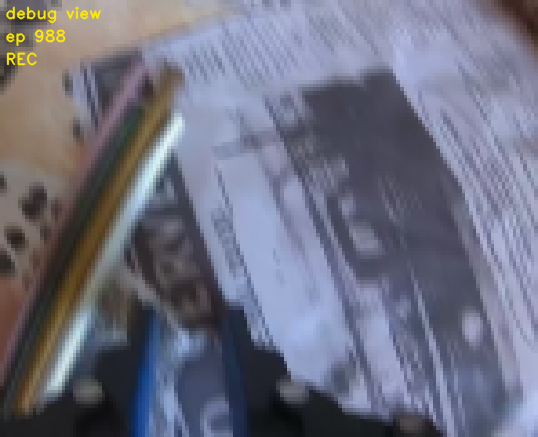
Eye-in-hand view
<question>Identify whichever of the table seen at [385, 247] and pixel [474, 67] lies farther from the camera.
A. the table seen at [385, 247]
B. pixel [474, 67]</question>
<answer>B</answer>
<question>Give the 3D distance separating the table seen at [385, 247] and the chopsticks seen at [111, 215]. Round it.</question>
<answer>4 inches.</answer>
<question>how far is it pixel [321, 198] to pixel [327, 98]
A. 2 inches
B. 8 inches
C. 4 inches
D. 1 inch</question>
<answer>A</answer>
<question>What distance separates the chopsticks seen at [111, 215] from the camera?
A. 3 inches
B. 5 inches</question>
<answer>B</answer>
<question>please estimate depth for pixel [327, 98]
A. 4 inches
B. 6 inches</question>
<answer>B</answer>
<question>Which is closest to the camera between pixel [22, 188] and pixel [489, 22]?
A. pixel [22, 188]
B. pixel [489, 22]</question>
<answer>A</answer>
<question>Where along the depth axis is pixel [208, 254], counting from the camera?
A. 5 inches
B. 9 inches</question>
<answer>A</answer>
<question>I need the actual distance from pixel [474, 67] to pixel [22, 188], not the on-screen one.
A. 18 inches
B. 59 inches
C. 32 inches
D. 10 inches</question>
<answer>D</answer>
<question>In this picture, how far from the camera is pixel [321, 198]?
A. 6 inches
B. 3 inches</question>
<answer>A</answer>
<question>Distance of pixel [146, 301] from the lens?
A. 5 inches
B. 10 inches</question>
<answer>A</answer>
